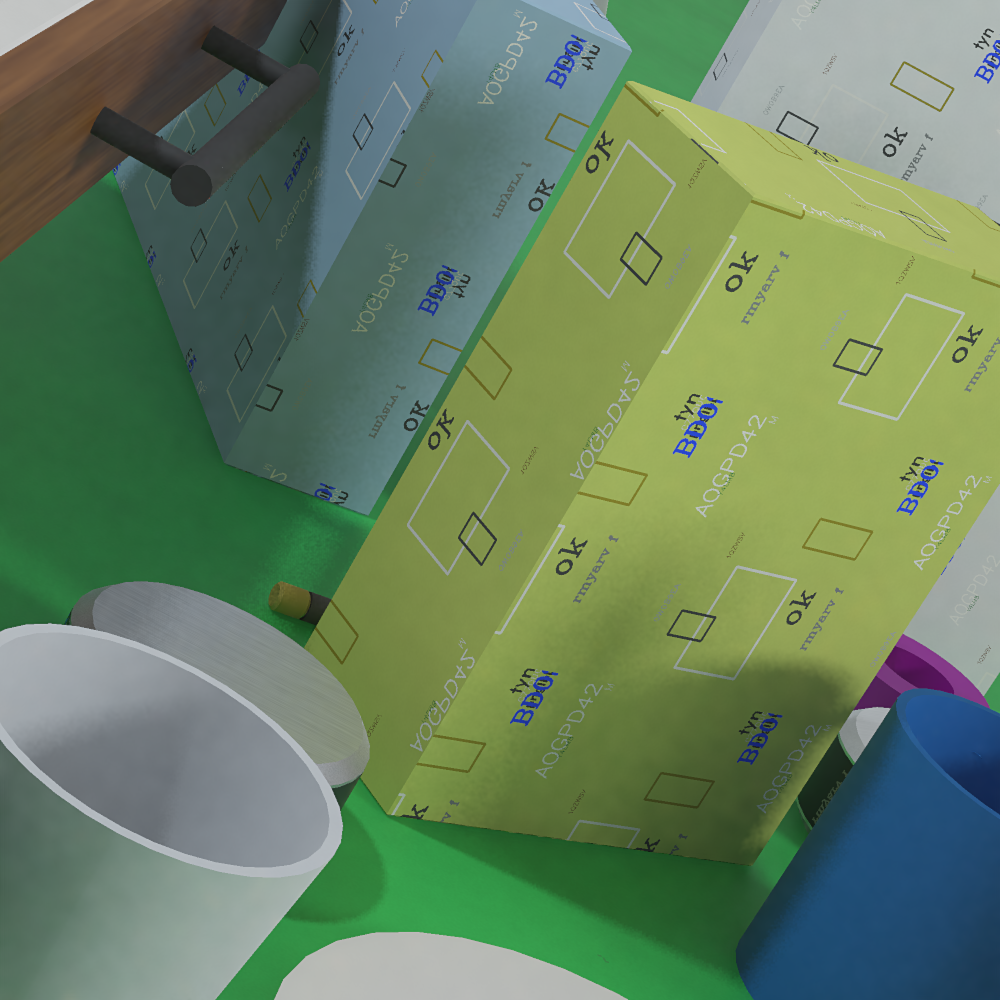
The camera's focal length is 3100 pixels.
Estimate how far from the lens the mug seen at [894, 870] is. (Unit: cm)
83.3 cm.

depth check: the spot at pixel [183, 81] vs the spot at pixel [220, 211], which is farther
The spot at pixel [220, 211].

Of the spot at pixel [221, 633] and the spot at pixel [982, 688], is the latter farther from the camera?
Yes.

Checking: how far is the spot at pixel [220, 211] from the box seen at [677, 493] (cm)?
31.0 cm.

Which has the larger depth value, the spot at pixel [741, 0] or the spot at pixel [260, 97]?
The spot at pixel [741, 0].

